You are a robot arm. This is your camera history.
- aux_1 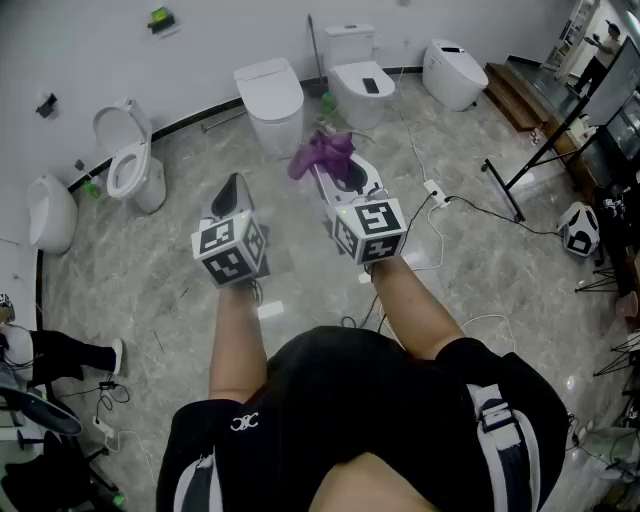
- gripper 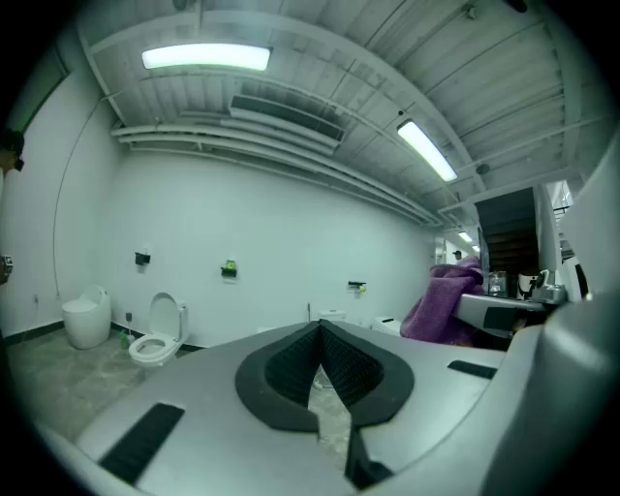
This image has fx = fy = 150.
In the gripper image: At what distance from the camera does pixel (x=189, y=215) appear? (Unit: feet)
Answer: 4.8
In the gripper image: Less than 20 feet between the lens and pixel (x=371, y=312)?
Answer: yes
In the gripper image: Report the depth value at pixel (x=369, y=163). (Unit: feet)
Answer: 6.8
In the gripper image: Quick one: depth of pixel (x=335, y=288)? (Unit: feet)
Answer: 7.0
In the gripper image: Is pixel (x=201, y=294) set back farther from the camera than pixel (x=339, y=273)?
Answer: no
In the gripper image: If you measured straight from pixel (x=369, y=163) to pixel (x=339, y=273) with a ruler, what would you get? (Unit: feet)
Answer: 6.0
